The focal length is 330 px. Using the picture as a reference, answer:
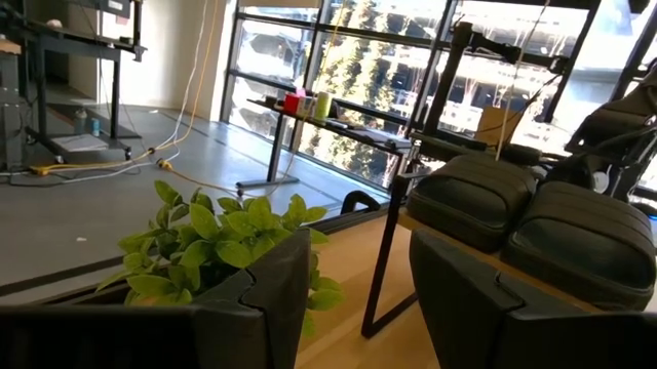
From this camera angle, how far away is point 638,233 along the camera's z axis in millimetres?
243

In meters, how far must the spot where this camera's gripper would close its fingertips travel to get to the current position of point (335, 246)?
0.411

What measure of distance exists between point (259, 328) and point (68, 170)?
340.1cm

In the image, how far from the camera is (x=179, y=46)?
4542 mm

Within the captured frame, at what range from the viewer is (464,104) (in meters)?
2.883

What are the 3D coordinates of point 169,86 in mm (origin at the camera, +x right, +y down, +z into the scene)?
(-2304, -1444, 4696)

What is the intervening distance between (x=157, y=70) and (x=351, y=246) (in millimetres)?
4993

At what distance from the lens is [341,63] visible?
12.033ft

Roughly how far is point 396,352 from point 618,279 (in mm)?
206

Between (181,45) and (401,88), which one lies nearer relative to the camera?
(401,88)

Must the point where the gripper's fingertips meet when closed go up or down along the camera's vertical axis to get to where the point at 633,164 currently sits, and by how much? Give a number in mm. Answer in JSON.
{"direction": "up", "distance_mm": 50}

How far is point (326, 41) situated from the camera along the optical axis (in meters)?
3.770

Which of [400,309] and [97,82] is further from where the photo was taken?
[97,82]

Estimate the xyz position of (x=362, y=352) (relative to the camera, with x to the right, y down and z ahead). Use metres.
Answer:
(0.031, 0.164, 0.330)

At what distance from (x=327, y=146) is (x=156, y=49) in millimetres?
2749

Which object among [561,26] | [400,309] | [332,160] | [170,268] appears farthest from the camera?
[332,160]

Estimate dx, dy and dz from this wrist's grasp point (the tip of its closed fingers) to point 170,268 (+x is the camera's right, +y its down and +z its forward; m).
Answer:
(-0.115, 0.033, 0.106)

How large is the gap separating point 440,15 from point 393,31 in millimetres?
472

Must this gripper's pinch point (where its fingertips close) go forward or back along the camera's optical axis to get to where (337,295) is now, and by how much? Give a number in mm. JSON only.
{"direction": "forward", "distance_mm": 121}

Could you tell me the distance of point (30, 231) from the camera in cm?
188.9

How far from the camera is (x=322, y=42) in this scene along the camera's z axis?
3803 mm

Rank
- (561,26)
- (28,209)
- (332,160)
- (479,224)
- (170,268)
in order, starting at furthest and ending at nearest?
(332,160), (561,26), (28,209), (479,224), (170,268)

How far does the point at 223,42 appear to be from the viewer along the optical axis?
4601 millimetres

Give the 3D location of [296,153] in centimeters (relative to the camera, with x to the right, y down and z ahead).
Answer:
(-44.1, -43.0, 412.3)

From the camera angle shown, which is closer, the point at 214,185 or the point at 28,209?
the point at 28,209

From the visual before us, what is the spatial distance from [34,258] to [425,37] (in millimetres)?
3380

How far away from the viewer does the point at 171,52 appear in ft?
14.864
